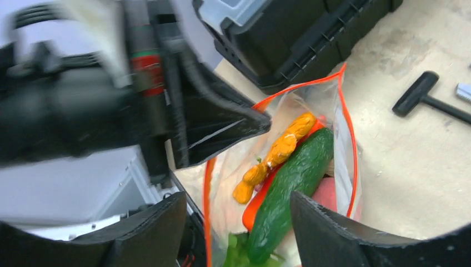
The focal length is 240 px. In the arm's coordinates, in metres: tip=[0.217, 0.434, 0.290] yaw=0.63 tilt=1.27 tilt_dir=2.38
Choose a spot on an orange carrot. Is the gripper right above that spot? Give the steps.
Orange carrot: at (249, 215)
Going straight down, the gripper lands at: (332, 234)
Gap right in the image ≈ -0.065 m
Gap up in the image ≈ 0.014 m
Image right, in the arm's axes = (cos(yaw), sin(yaw)) = (cos(0.63), sin(0.63)) = (0.808, 0.589)
Image up, in the arm's axes = (-sin(yaw), cos(yaw)) = (-0.589, 0.808)
Move = gap right × image right + gap up × image up = -0.065 × (0.808, 0.589) + 0.014 × (-0.589, 0.808) = (-0.061, -0.027) m
New position = tip + move = (0.217, 0.434) + (-0.061, -0.027) = (0.156, 0.407) m
Length of the move = √((-0.061)² + (-0.027)²) = 0.067 m
Lined up (within 0.02 m)? 0.067 ≥ 0.02, so no
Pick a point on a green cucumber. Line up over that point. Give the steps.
Green cucumber: at (300, 174)
Going straight down, the gripper lands at: (332, 234)
Gap right in the image ≈ 0.005 m (measured parallel to the ground, though from here the point appears left of the landing spot)
Gap up in the image ≈ 0.048 m
Image right, in the arm's axes = (cos(yaw), sin(yaw)) = (cos(0.63), sin(0.63)) = (0.808, 0.589)
Image up, in the arm's axes = (-sin(yaw), cos(yaw)) = (-0.589, 0.808)
Move = gap right × image right + gap up × image up = 0.005 × (0.808, 0.589) + 0.048 × (-0.589, 0.808) = (-0.024, 0.042) m
New position = tip + move = (0.217, 0.434) + (-0.024, 0.042) = (0.193, 0.476) m
Length of the move = √((-0.024)² + 0.042²) = 0.048 m
Lined up to begin with (within 0.02 m)? 0.048 ≥ 0.02, so no
